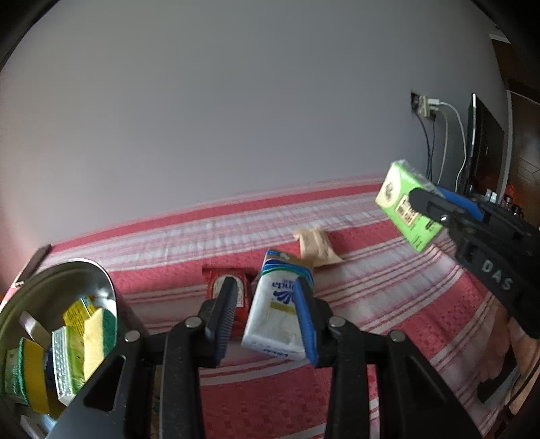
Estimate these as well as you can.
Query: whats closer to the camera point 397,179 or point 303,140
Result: Point 397,179, it seems.
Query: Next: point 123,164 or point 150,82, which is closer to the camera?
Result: Point 150,82, it seems.
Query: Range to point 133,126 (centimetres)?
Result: Roughly 30 cm from the viewpoint.
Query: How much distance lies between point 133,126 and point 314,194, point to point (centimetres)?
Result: Roughly 40 cm.
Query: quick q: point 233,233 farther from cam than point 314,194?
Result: No.
